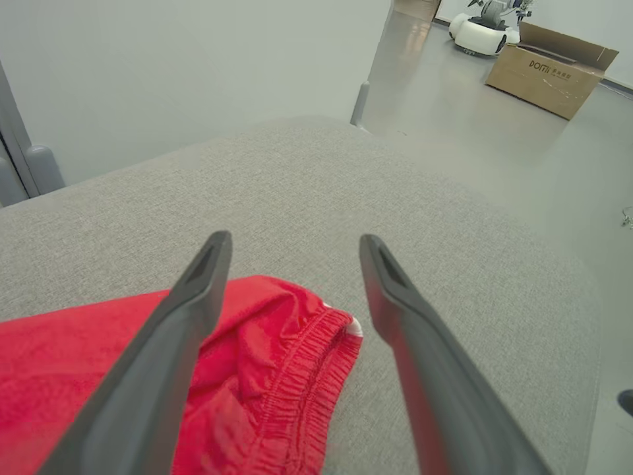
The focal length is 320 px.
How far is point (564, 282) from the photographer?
373 millimetres

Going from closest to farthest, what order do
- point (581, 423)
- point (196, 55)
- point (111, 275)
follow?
1. point (111, 275)
2. point (581, 423)
3. point (196, 55)

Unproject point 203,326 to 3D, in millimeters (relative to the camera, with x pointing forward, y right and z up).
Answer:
(79, -29, -22)

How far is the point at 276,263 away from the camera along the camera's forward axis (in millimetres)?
275

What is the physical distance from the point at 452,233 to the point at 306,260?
0.596 ft

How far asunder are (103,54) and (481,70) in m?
2.874

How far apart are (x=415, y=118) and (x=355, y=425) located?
176.3 cm

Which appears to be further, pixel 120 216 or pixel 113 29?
pixel 113 29

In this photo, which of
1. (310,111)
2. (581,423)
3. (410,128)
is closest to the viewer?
(581,423)

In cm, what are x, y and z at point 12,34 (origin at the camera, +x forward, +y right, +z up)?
(39.5, -43.8, 29.4)

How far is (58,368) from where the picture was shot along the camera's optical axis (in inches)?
6.13

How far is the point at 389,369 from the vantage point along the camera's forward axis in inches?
9.37

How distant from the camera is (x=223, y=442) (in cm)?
14.2

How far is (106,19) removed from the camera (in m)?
0.474

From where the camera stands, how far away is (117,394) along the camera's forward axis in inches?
2.17

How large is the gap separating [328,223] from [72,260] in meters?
0.225

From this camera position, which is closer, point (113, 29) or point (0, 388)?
point (0, 388)

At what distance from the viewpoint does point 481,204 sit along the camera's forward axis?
17.31 inches

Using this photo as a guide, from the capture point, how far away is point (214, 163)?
37.4 cm

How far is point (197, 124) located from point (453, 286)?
25.79 inches

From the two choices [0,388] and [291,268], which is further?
[291,268]

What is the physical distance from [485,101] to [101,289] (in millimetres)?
2477

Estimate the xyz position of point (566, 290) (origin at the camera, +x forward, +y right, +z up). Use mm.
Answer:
(365, 267, -57)
